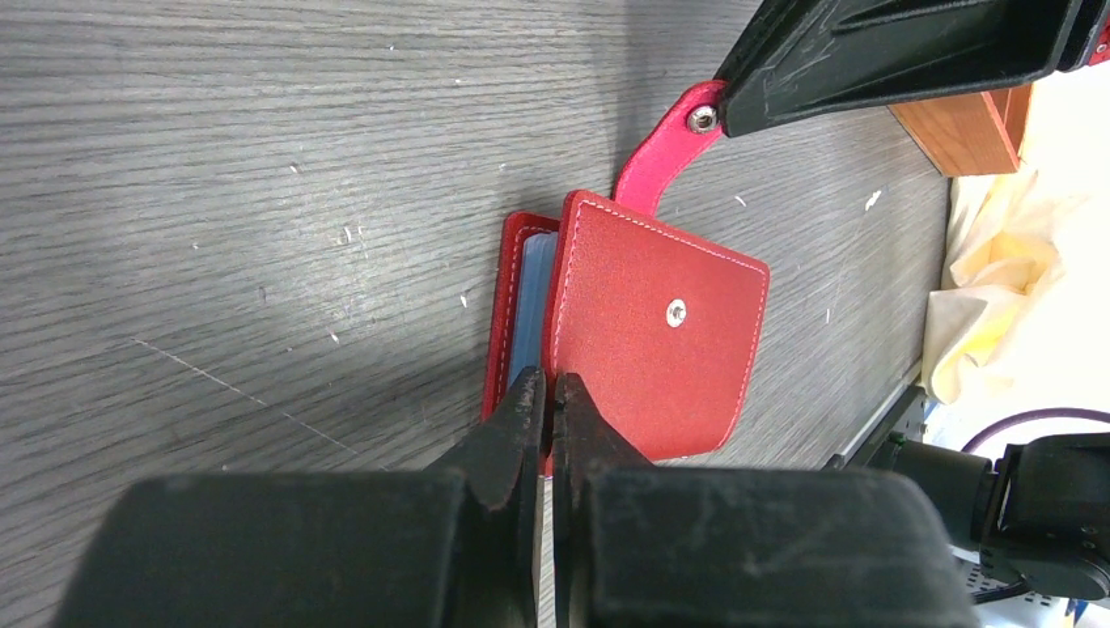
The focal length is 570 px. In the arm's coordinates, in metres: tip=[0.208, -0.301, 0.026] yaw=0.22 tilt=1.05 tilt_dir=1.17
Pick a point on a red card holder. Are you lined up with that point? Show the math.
Red card holder: at (657, 300)
Going straight down, the gripper lands at: (510, 377)
Error right in the picture ≈ 0.040 m
Error up in the picture ≈ 0.021 m
Picture right, in the arm's axes = (cos(yaw), sin(yaw)) = (cos(0.22), sin(0.22)) = (0.976, 0.218)
Picture up, in the arm's axes = (-sin(yaw), cos(yaw)) = (-0.218, 0.976)
Move = error right × picture right + error up × picture up = 0.040 × (0.976, 0.218) + 0.021 × (-0.218, 0.976) = (0.034, 0.029) m
New position = tip + move = (0.208, -0.301) + (0.034, 0.029) = (0.242, -0.272) m
Distance to move = √(0.034² + 0.029²) = 0.045 m
Lined up (within 0.02 m)? 0.045 ≥ 0.02, so no
